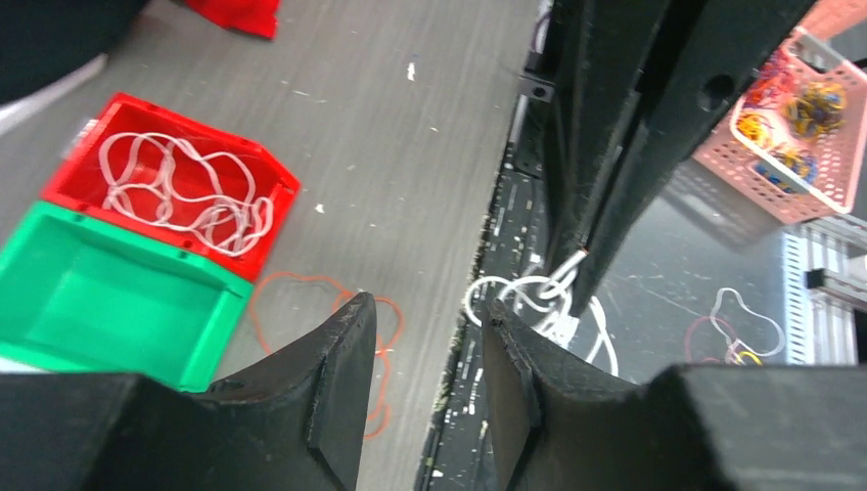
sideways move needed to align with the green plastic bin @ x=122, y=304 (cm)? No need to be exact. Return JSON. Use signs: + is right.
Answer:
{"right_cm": -30}
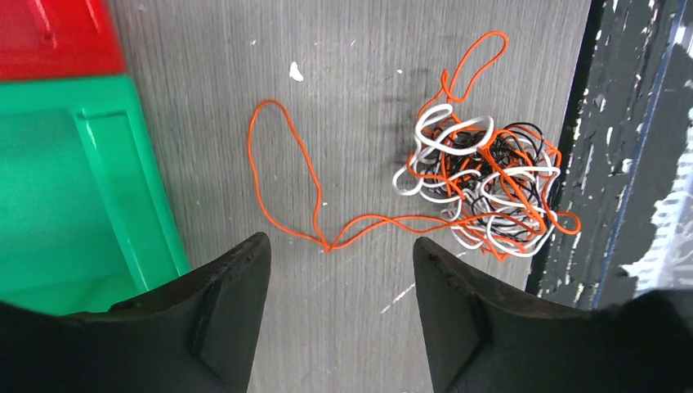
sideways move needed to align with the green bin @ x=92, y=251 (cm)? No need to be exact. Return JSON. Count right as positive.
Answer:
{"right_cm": -15}
